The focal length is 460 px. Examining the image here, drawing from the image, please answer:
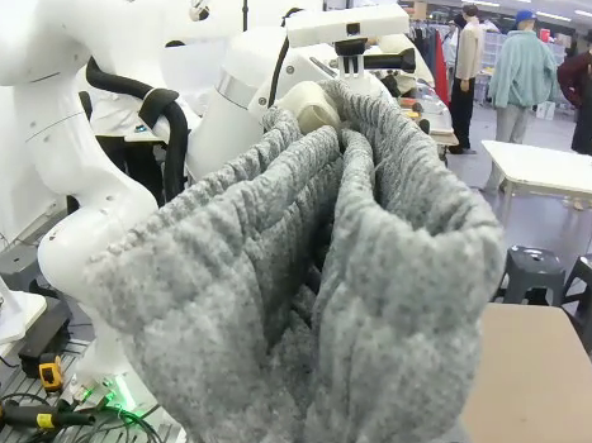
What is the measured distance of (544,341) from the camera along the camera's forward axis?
0.73 meters

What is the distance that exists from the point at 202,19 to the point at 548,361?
2315 mm

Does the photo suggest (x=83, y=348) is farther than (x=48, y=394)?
Yes

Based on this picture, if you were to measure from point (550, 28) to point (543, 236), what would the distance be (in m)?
4.32

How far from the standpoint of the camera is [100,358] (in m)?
0.76

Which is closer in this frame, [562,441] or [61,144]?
[562,441]

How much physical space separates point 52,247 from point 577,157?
86.48 inches

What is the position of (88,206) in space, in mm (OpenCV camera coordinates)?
(-343, -29, 708)

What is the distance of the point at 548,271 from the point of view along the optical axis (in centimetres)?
175.8

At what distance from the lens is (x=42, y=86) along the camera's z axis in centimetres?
67.2

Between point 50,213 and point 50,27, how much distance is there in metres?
3.08

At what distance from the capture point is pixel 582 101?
312.9 centimetres

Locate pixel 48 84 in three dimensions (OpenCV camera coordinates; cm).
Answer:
(-41.7, -23.7, 67.6)

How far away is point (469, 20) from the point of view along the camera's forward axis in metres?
4.37

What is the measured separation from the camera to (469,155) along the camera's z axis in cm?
465.3

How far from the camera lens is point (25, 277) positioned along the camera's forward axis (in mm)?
1879
